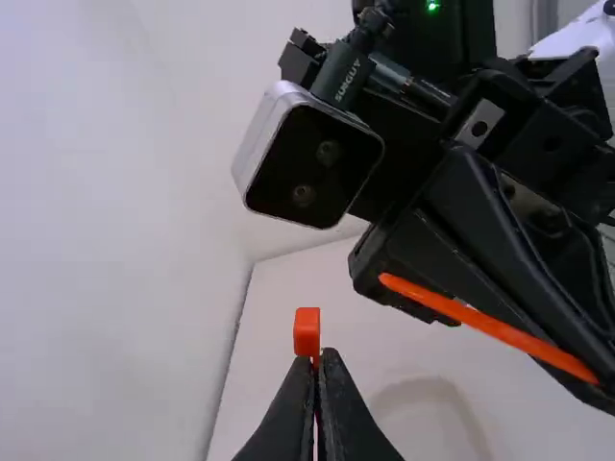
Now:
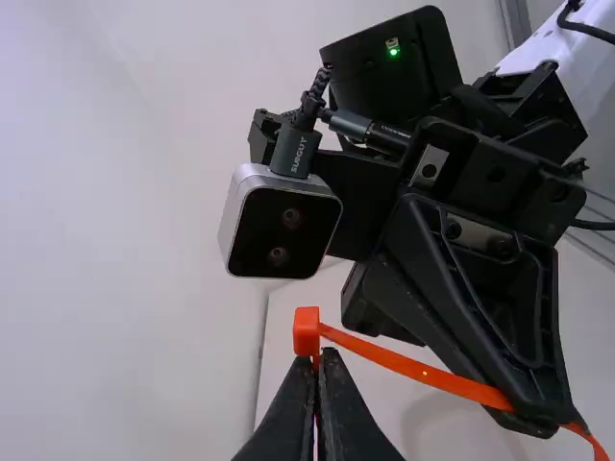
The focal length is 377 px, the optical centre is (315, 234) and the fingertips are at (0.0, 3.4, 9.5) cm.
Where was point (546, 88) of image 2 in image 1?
[580, 77]
